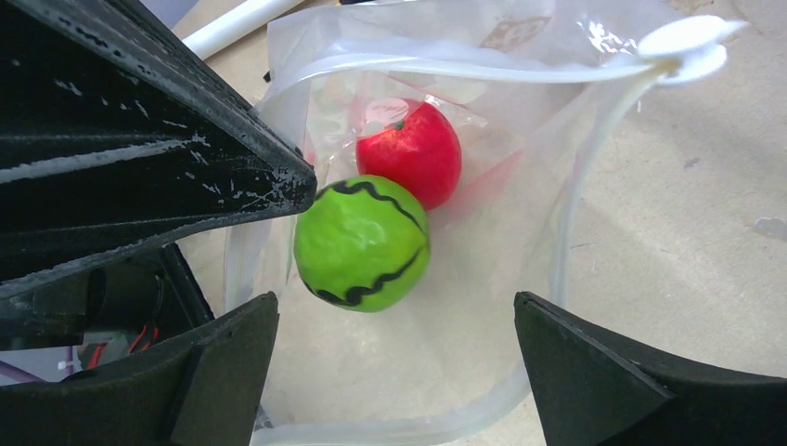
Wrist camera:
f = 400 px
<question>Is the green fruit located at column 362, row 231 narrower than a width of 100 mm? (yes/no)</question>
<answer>Yes</answer>
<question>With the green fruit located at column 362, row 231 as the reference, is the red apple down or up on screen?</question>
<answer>Up</answer>
